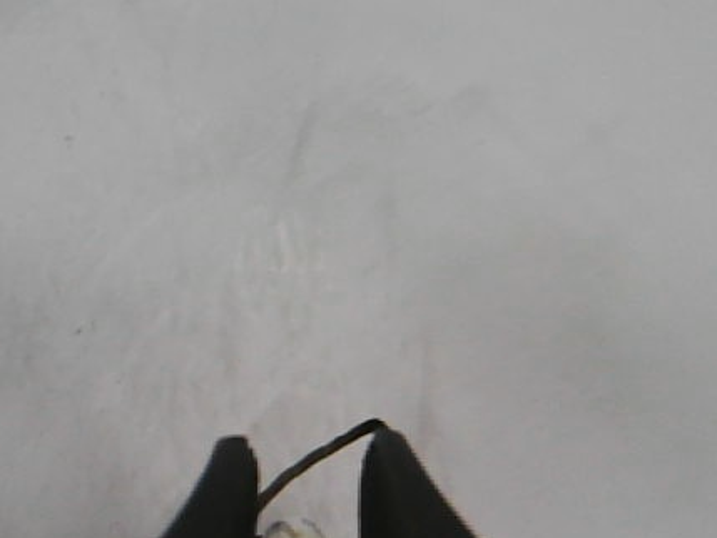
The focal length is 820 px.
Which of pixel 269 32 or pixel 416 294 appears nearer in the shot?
pixel 416 294

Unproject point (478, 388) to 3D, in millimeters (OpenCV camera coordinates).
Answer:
(29, 29, 199)

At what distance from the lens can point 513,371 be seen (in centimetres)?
19.7

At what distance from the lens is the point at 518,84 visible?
0.709 ft

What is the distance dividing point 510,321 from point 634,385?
0.101ft

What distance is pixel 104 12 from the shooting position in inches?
10.72

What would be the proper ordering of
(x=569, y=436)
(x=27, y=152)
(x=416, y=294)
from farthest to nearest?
(x=27, y=152) > (x=416, y=294) > (x=569, y=436)

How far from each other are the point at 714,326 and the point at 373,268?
0.264ft

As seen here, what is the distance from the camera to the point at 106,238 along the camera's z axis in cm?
24.6

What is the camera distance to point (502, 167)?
0.212m

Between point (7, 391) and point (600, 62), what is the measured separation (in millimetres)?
191

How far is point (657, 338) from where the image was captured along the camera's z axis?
189mm

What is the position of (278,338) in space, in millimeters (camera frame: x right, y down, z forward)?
(-22, 19, 219)

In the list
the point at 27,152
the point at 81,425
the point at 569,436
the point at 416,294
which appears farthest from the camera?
the point at 27,152

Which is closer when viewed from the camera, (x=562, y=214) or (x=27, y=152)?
(x=562, y=214)

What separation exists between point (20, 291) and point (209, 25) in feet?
0.336

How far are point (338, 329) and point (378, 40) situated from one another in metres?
0.084

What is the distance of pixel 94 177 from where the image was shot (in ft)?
0.834

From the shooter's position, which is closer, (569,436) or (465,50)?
(569,436)

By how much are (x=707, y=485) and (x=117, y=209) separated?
0.573 feet

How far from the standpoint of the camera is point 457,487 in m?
0.194

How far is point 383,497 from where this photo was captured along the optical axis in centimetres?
9.3

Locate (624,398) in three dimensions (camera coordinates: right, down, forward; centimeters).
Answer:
(5.9, 2.9, 18.8)
